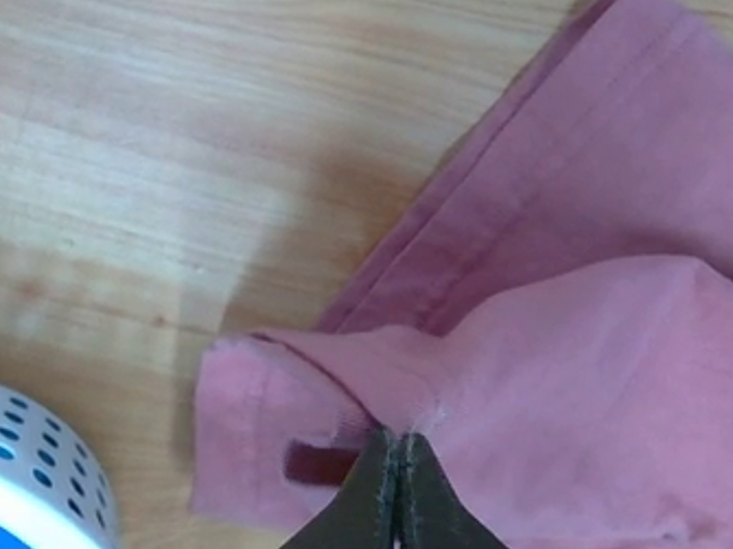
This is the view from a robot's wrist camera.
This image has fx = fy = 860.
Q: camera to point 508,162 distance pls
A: 10.1 in
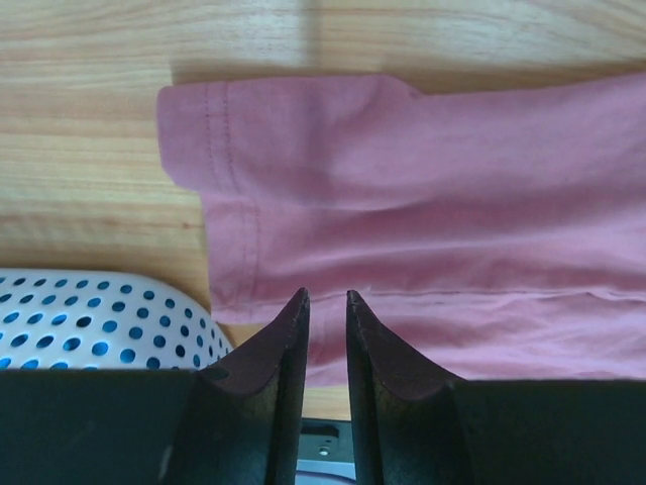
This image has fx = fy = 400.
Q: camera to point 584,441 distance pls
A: 1.2 in
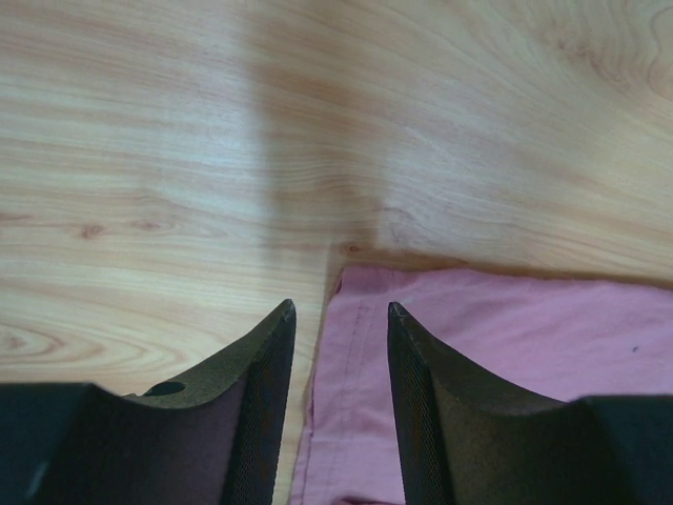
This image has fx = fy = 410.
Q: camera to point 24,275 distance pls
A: 6.3 in
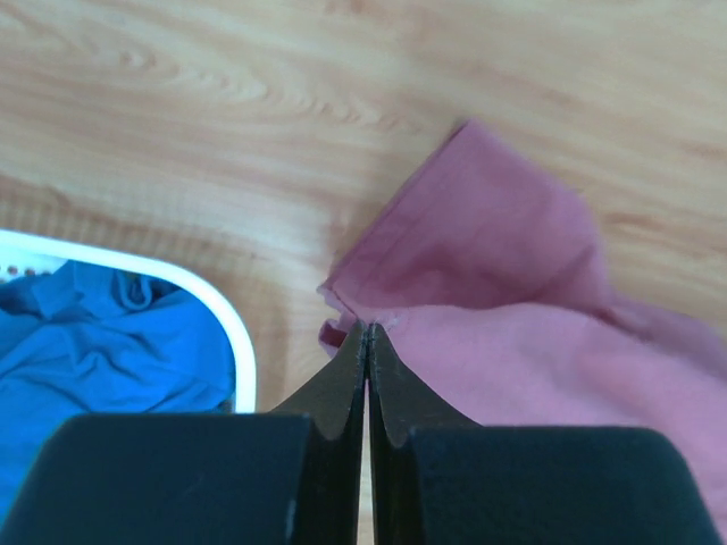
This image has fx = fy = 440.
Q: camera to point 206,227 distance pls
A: 13.6 in
